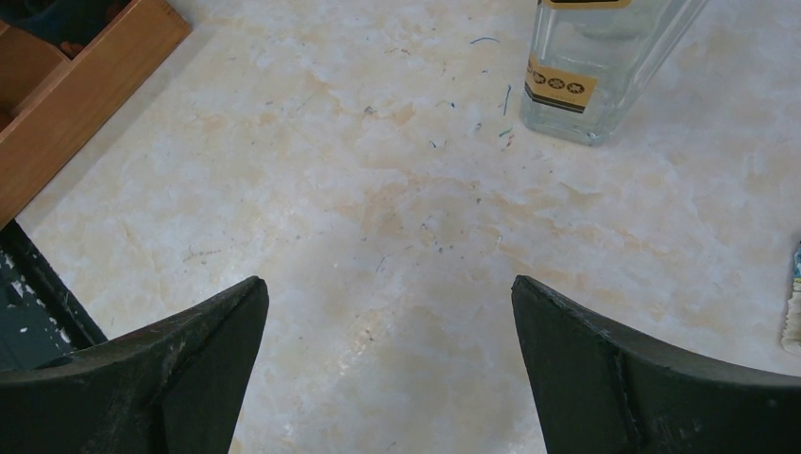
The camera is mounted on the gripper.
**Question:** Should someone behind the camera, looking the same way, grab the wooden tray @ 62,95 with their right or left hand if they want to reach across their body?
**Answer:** right

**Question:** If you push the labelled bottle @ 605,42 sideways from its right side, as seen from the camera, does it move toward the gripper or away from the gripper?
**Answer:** toward the gripper

